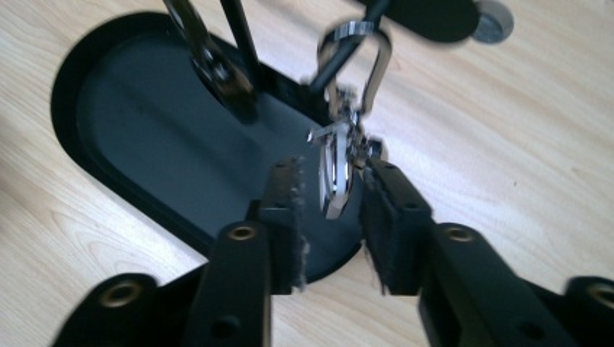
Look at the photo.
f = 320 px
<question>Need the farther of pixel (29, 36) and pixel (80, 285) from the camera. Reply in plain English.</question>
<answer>Pixel (29, 36), I'd say.</answer>
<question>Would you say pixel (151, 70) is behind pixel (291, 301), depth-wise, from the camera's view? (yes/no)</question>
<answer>Yes.</answer>
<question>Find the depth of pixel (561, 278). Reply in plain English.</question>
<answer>Pixel (561, 278) sits about 253 millimetres away.</answer>
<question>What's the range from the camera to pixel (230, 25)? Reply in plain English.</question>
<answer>201 millimetres or so.</answer>
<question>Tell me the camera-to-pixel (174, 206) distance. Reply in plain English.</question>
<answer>I'd estimate 272 millimetres.</answer>
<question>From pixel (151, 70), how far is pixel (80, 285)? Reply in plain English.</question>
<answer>They're about 200 millimetres apart.</answer>
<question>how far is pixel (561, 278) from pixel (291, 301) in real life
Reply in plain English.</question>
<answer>The distance is about 219 millimetres.</answer>
